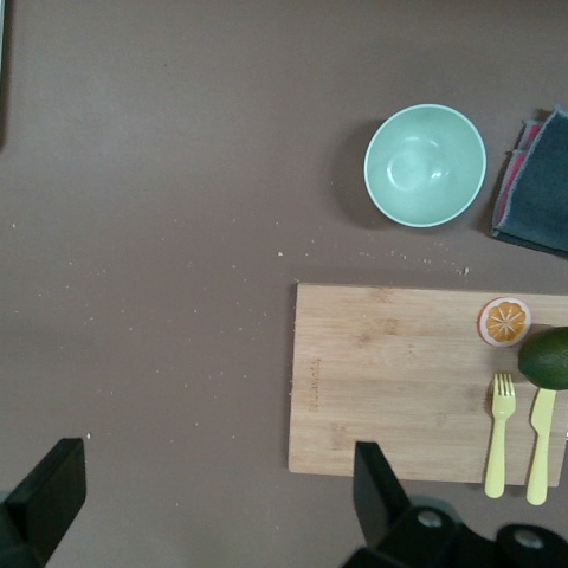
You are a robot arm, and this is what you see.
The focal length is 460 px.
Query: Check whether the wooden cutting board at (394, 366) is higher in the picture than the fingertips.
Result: Yes.
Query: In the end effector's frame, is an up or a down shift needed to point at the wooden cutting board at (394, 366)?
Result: In gripper coordinates, pointing straight at the wooden cutting board at (394, 366) requires the gripper to move down.
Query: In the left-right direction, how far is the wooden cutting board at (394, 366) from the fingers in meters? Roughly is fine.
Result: The lateral shift required before the jaws line up with the wooden cutting board is 0.18 meters right.
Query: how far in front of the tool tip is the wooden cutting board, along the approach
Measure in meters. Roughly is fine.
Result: Measured along the approach axis, the fingertips are short of the wooden cutting board by 0.36 meters.
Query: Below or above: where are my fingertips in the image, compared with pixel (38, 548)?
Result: The fingertips appear above pixel (38, 548) in the image.
